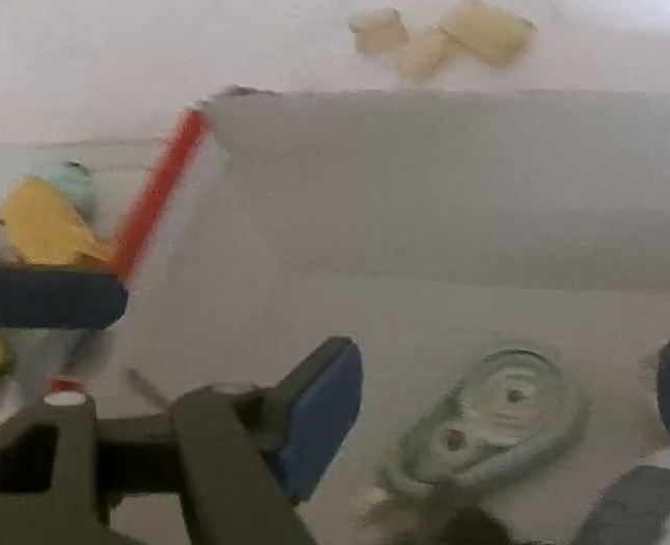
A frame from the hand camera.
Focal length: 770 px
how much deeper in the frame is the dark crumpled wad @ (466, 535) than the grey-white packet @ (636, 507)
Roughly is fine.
41 mm
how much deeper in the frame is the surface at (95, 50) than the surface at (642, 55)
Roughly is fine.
179 mm
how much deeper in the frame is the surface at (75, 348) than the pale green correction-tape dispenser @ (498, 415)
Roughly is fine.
108 mm
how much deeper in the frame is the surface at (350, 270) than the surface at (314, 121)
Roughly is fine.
74 mm
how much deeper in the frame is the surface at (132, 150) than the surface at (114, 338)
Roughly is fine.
217 mm
